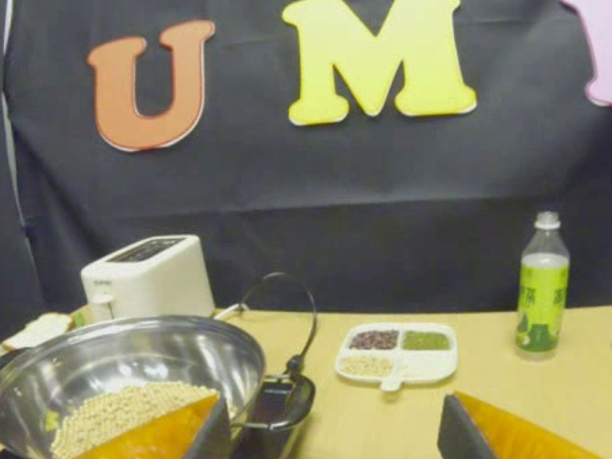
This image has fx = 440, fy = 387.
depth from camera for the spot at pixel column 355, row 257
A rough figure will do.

839 mm.

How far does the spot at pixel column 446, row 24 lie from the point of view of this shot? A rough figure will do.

738 mm.

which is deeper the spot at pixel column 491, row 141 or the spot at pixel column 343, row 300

The spot at pixel column 343, row 300.

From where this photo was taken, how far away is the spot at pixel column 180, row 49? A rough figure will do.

815 mm.

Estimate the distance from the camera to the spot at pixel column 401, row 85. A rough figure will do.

784 mm.

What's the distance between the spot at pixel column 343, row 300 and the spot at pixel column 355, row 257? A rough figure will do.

106 mm.

